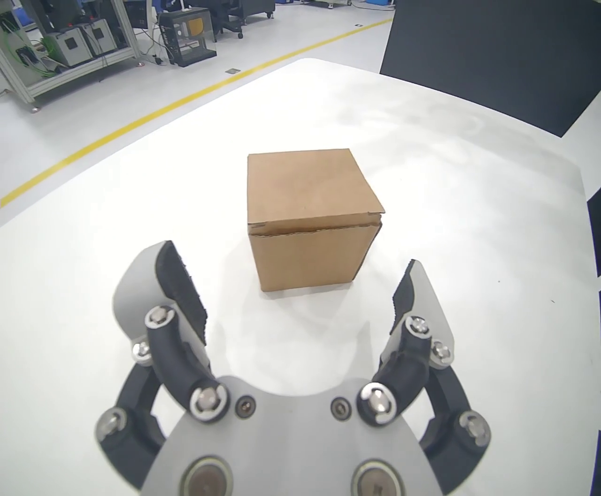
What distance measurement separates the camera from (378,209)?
0.451 feet

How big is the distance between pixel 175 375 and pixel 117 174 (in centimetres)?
33.2

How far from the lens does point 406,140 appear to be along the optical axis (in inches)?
13.17

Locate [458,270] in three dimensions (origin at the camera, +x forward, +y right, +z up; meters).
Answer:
(0.212, 0.161, -0.019)

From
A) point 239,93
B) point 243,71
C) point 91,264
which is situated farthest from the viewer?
point 243,71

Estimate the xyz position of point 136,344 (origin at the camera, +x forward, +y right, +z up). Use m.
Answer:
(0.073, -0.053, -0.031)

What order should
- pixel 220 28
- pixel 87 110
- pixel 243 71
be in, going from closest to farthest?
1. pixel 87 110
2. pixel 243 71
3. pixel 220 28

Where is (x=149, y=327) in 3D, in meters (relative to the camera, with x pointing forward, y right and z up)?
(0.070, -0.046, -0.025)

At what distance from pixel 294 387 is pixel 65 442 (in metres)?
0.166

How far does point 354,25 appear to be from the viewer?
3339mm

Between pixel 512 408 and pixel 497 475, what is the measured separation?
4.7 cm

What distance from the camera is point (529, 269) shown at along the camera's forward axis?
0.695 feet

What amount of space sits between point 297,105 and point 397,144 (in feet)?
0.618

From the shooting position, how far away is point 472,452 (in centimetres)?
6.1

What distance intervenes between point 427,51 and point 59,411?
1.274 m

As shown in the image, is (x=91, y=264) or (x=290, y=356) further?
(x=91, y=264)

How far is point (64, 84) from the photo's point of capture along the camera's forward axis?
6.753ft

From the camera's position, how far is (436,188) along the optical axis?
27.7 cm

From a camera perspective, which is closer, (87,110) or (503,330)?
(503,330)

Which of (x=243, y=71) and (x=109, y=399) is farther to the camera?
(x=243, y=71)

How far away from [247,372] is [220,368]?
0.021 m

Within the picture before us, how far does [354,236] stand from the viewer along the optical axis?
14.9cm

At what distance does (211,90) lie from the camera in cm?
189.4
